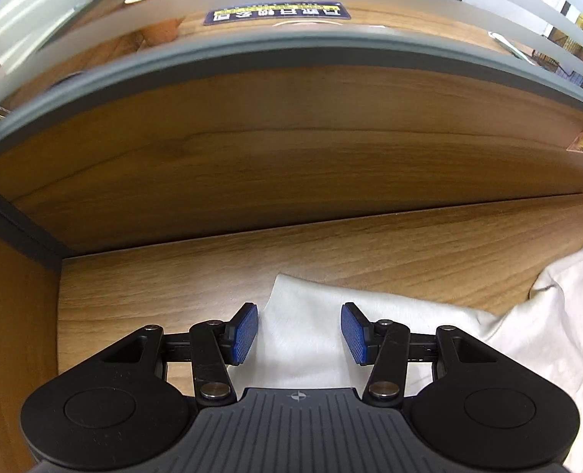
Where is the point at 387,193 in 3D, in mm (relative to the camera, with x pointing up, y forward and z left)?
(31, 192, -68)

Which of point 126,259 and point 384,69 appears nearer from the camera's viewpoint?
point 384,69

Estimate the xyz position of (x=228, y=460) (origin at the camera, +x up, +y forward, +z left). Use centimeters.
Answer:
(-4.1, 3.9, 1.2)

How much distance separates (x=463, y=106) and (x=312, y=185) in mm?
103

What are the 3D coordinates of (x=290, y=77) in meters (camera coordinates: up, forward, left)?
(0.066, 0.106, 0.001)

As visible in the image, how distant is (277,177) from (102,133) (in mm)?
100

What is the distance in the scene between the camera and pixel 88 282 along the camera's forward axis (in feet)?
0.612

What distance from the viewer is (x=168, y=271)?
193 mm

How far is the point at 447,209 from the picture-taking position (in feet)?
0.716

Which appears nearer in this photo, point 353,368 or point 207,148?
point 207,148

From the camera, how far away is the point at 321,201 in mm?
190

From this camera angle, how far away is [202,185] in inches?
6.21

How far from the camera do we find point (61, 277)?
0.186m

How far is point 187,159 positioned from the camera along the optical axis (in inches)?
5.38

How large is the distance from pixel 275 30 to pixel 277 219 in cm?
12.8

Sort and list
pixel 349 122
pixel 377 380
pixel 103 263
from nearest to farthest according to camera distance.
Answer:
pixel 377 380
pixel 349 122
pixel 103 263

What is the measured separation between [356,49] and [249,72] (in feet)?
0.147

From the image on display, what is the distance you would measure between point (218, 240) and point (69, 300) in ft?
0.464

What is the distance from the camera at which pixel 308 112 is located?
12.4 cm

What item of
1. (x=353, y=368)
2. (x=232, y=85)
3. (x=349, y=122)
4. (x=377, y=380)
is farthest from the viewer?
(x=353, y=368)

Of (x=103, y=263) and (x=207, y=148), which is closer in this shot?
(x=207, y=148)

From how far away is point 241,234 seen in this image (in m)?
0.206

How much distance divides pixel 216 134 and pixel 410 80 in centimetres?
9.5
